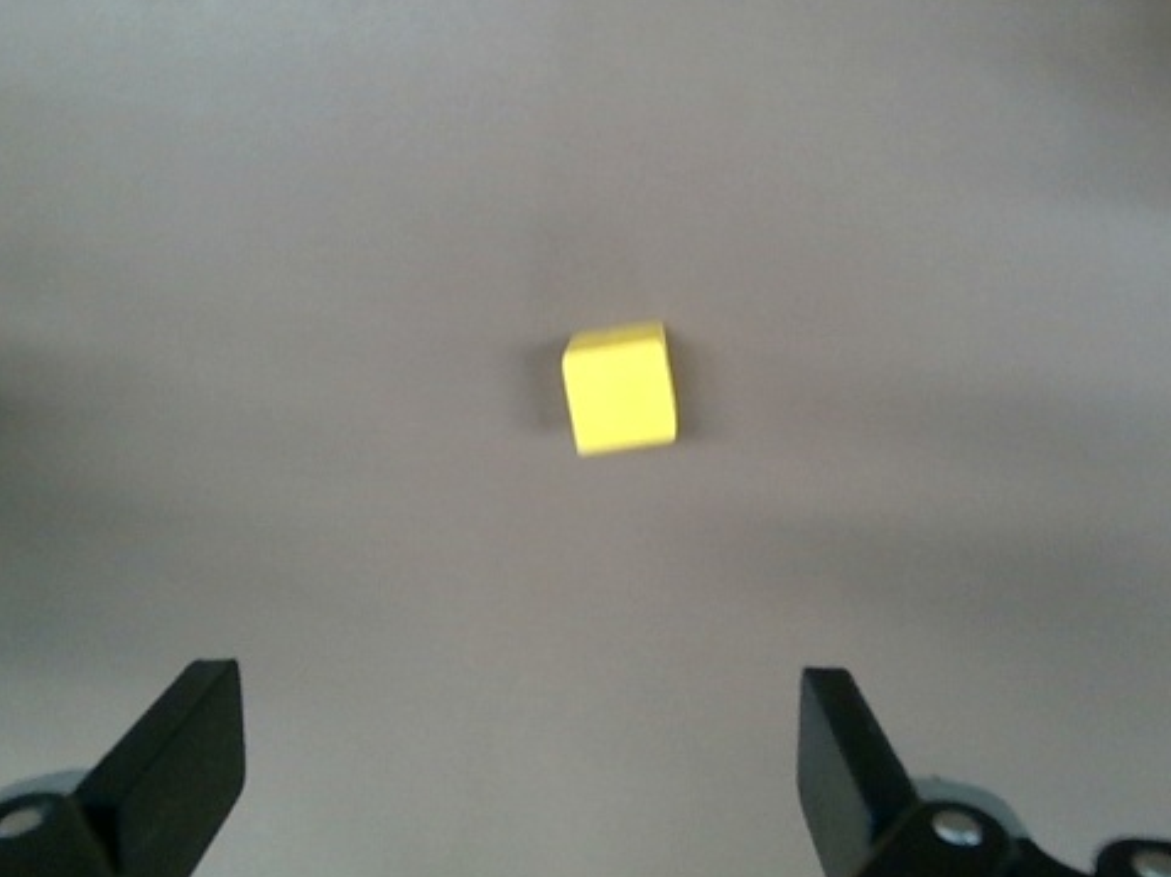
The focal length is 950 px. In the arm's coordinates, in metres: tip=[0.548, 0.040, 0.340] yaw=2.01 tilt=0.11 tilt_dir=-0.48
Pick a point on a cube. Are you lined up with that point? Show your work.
Cube: pixel (619, 391)
Where the gripper would land: (618, 358)
Offset right in the image: about 0.000 m
Offset up in the image: about -0.017 m
Image right, in the arm's axes = (cos(yaw), sin(yaw)) = (cos(2.01), sin(2.01)) = (-0.425, 0.905)
Image up, in the arm's axes = (-sin(yaw), cos(yaw)) = (-0.905, -0.425)
Move = offset right * image right + offset up * image up = 0.000 * (-0.425, 0.905) + (-0.017) * (-0.905, -0.425) = (0.015, 0.007) m
Goal = tip + move = (0.548, 0.040) + (0.015, 0.007) = (0.563, 0.047) m
Length of the move = sqrt(0.015^2 + 0.007^2) = 0.017 m
Lined up (within 0.02 m)? 0.017 < 0.02, so yes
